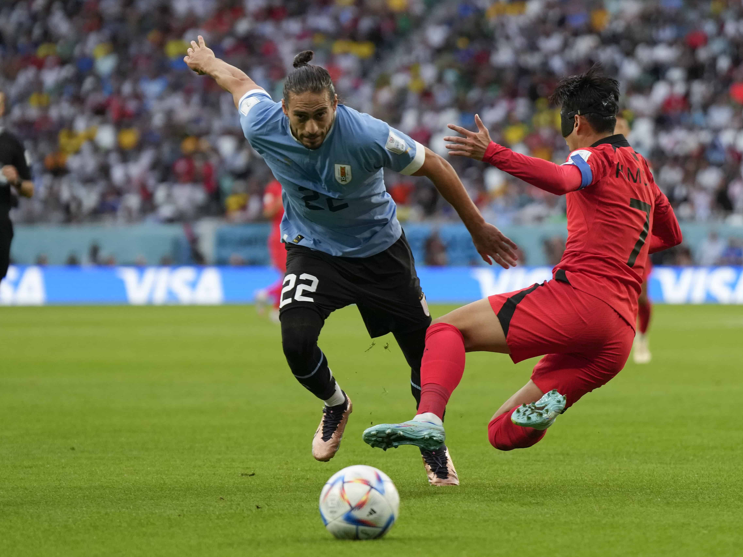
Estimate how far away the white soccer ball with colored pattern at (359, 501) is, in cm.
889.1
